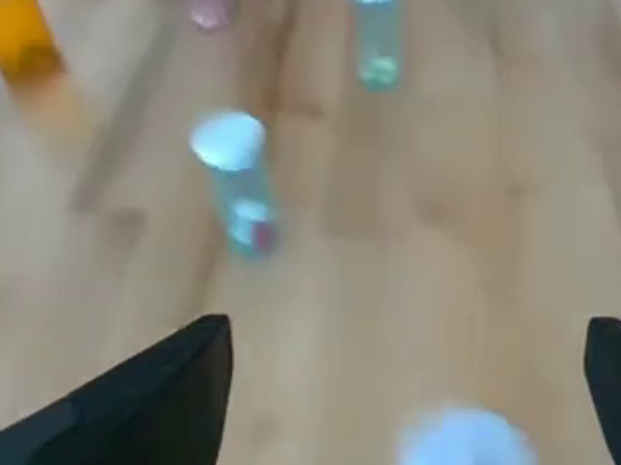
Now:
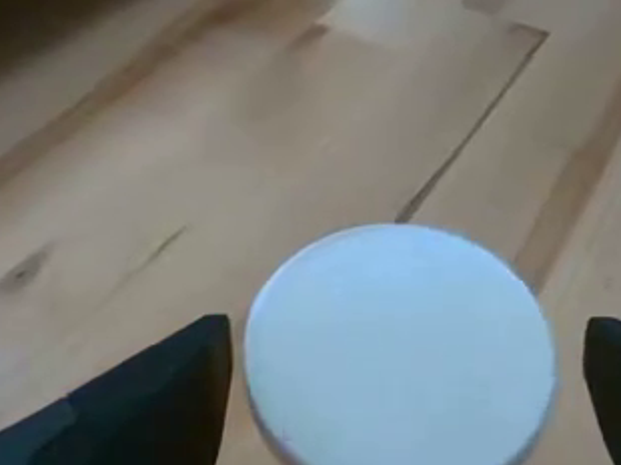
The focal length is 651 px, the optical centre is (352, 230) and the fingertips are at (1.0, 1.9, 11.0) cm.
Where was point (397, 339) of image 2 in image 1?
out of view
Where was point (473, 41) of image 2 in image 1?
[89, 239]
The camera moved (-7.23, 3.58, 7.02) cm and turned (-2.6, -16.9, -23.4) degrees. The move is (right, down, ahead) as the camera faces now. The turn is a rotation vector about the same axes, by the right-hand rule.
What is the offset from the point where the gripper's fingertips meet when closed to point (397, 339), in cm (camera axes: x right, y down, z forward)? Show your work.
Match in image 1: out of view, so can't triangulate
Depth ≈ 9.1 cm
Right of the camera = (x - centre x) · depth / focal length = (397 - 352) · 9.1 / 651 = 0.6 cm
Down from the camera = (y - centre y) · depth / focal length = (339 - 230) · 9.1 / 651 = 1.5 cm
Offset = (right, down, depth) - fingertips = (0.6, 1.5, 9.1) - (1.0, 1.9, 11.0) = (-0.4, -0.4, -1.9) cm
Between the fingers? maybe
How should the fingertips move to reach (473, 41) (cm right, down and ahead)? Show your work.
Match in image 1: (89, 239)
Lens distortion: small
Corrected for the turn = (89, 239) rotated by (2.6, 16.9, 23.4) degrees = (311, 149)
Disparity in x = 311 - 473 = -162 px
Pixels from centre = 311 - 352 = -41 px
Depth = (focal length · move right - pixels from centre · move ahead) / disparity = (651 · (-7.23) - (-41) · 7.02) / (-162) = (-4706.73 - (-287.82)) / (-162) = -4418.91 / (-162) = 27.3 cm
Right of the camera = (x - centre x) · depth / focal length = (473 - 352) · 27.3 / 651 = 5.1 cm
Down from the camera = (y - centre y) · depth / focal length = (41 - 230) · 27.3 / 651 = -7.9 cm
Offset = (right, down, depth) - fingertips = (5.1, -7.9, 27.3) - (1.0, 1.9, 11.0) = (4.1, -9.8, 16.3) cm
Between the fingers? no
